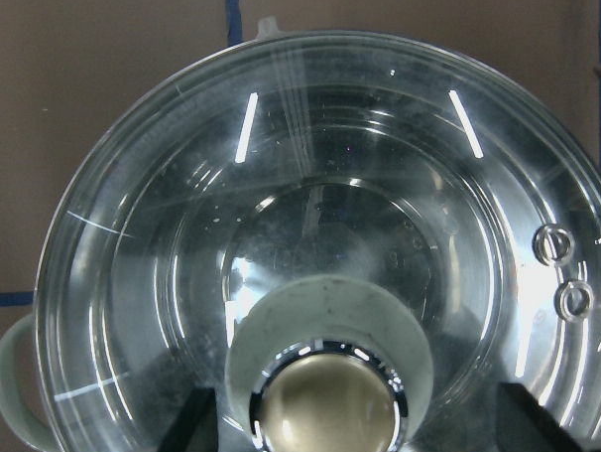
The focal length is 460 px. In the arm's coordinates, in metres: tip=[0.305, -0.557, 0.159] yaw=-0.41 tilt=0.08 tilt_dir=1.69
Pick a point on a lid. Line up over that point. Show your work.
Lid: pixel (404, 153)
Spot straight below the gripper: (353, 394)
Error right in the picture ≈ 0.030 m
Error up in the picture ≈ 0.092 m
Picture right, in the arm's axes = (cos(yaw), sin(yaw)) = (cos(-0.41), sin(-0.41)) = (0.917, -0.399)
Picture up, in the arm's axes = (-sin(yaw), cos(yaw)) = (0.399, 0.917)
Move = error right × picture right + error up × picture up = 0.030 × (0.917, -0.399) + 0.092 × (0.399, 0.917) = (0.064, 0.072) m
Target = tip + move = (0.305, -0.557) + (0.064, 0.072) = (0.369, -0.485) m
Distance to move = √(0.064² + 0.072²) = 0.096 m
Lined up before moving (within 0.02 m)? 0.096 ≥ 0.02, so no
